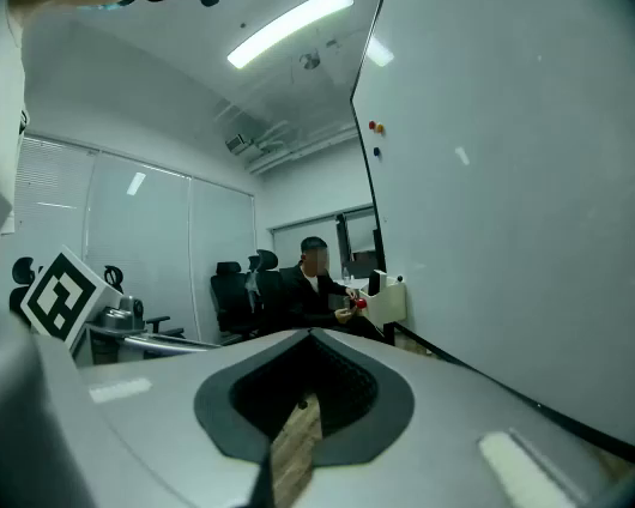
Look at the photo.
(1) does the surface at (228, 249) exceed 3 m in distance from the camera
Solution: No
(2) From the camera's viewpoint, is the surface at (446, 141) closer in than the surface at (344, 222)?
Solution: Yes
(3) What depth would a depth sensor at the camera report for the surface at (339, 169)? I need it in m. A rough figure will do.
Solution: 2.6
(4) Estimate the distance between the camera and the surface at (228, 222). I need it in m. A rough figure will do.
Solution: 2.6
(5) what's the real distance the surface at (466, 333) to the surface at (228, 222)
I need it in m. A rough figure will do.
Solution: 2.9
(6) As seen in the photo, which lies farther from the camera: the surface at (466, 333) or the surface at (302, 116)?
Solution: surface at (302, 116)
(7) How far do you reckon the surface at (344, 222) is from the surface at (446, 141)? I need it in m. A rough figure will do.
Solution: 2.6
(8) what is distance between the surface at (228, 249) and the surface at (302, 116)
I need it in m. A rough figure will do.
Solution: 2.4
